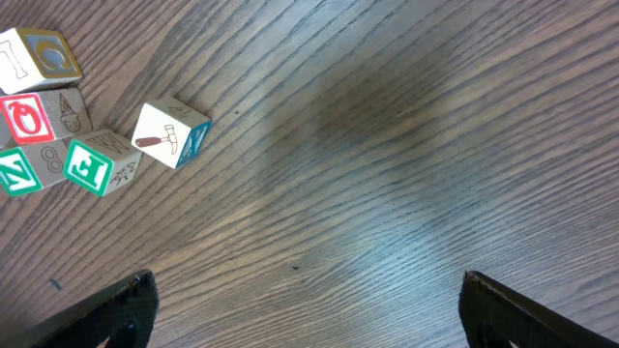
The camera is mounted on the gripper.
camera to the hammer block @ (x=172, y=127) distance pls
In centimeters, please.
The depth is 18 centimeters.
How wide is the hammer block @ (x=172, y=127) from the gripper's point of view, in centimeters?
Around 4 centimeters, I'd say.
